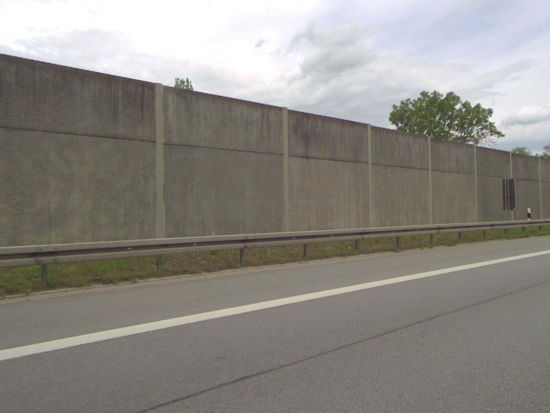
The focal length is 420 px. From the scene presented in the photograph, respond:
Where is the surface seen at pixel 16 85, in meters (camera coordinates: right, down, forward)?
(-5.15, -2.32, 8.56)

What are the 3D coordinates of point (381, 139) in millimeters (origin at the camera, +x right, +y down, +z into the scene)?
(4013, -2448, 15647)

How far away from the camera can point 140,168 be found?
10065 mm

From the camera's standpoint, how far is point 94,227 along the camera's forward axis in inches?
370

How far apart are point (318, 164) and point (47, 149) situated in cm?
776

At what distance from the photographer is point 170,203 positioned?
10491 mm

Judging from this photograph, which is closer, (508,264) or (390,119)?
(508,264)

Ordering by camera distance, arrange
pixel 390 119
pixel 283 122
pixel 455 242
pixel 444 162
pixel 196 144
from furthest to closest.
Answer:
pixel 390 119 > pixel 444 162 > pixel 455 242 > pixel 283 122 > pixel 196 144

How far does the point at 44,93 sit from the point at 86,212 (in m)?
2.50

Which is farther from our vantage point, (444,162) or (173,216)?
(444,162)

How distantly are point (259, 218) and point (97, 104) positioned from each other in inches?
199

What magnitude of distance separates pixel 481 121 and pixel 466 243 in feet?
125

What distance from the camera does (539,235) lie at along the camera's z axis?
18.6 m

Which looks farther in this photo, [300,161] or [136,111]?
[300,161]

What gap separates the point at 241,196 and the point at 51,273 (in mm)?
5305

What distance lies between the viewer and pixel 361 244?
12.9m

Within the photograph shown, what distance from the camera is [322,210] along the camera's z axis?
13.7 meters

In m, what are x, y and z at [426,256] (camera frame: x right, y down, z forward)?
(4.14, 1.31, 11.29)

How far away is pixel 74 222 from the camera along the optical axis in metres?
9.16

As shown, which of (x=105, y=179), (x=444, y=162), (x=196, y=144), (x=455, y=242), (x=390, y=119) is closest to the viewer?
(x=105, y=179)

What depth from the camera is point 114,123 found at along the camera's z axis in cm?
973

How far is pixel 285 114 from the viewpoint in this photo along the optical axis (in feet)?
42.1

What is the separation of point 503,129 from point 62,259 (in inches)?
2016
